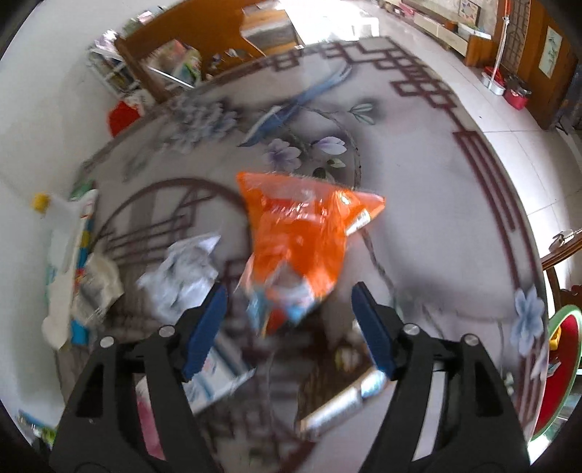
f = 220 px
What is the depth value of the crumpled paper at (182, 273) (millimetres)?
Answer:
~153 mm
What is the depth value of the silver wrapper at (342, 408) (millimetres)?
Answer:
~96 mm
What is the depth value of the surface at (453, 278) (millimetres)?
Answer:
~142 mm
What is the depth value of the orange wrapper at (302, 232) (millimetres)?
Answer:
~134 mm
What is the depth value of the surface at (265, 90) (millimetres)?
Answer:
~283 mm
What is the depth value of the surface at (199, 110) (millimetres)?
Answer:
~313 mm
